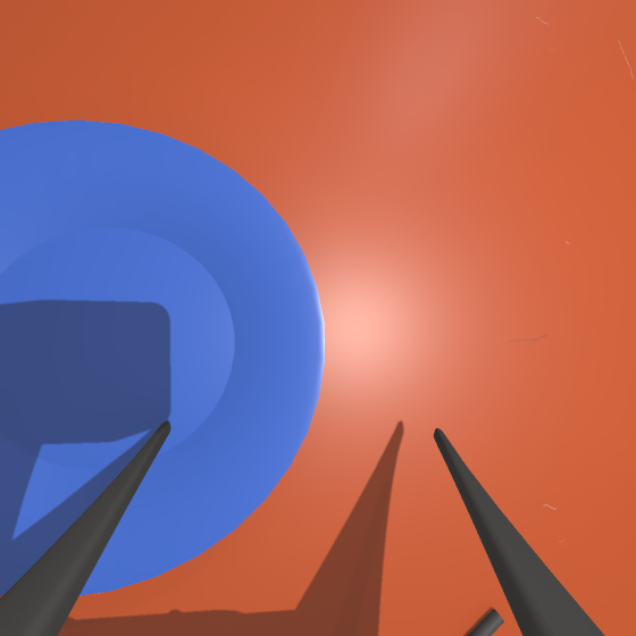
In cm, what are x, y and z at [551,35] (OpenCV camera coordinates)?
(13.8, -16.6, 18.1)

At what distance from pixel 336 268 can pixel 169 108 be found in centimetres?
10.6

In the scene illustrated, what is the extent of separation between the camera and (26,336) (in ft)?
0.397

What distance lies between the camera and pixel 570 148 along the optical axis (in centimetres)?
17.8

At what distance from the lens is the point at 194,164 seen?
12.6cm

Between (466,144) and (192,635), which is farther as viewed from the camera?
(466,144)

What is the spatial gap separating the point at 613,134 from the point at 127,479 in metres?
0.300

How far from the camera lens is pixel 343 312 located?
14.8 centimetres

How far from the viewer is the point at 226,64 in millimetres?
147

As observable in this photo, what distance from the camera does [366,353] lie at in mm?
148

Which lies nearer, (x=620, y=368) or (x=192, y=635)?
(x=192, y=635)

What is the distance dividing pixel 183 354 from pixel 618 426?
23.0cm

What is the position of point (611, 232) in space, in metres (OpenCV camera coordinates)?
(0.170, -0.050, 0.178)

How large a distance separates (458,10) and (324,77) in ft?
0.302

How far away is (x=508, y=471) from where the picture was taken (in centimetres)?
15.6

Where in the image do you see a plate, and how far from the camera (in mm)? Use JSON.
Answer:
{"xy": [143, 343], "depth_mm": 128}

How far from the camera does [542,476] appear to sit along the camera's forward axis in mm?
159
